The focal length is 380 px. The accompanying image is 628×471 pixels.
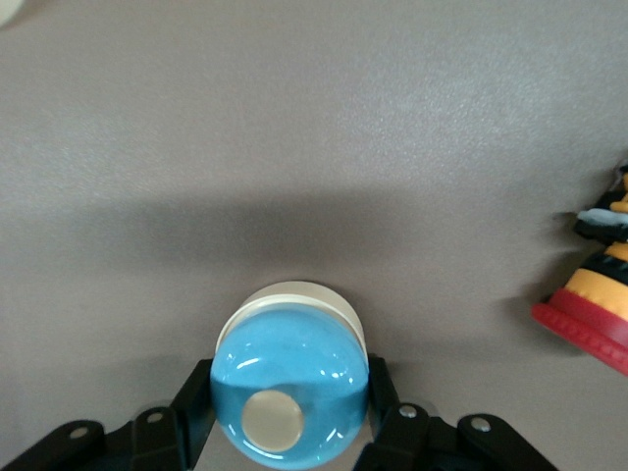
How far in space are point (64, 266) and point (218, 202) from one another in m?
0.08

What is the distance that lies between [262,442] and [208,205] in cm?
8.8

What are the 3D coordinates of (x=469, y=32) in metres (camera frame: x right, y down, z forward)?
(0.054, -0.072, 0.132)

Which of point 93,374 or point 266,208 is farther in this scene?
point 93,374

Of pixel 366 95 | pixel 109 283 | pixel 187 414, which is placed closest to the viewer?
pixel 187 414

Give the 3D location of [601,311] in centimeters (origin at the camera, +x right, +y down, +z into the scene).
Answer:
(8.6, 2.2, 11.3)

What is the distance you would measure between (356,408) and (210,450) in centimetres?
8.4

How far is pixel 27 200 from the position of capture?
16.0cm

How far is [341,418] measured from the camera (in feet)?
0.41

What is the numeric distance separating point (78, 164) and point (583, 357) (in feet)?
0.71

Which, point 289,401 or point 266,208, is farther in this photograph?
point 266,208

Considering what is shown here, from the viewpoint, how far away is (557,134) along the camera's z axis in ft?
0.44

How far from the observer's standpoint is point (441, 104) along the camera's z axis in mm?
137

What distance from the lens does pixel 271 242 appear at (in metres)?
0.15

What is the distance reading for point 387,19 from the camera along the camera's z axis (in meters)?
0.13

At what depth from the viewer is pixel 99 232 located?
0.16 m

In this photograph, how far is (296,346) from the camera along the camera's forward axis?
12.4 cm

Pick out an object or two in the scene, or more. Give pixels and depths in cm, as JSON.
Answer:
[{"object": "blue bell", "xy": [289, 392], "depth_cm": 12.2}]
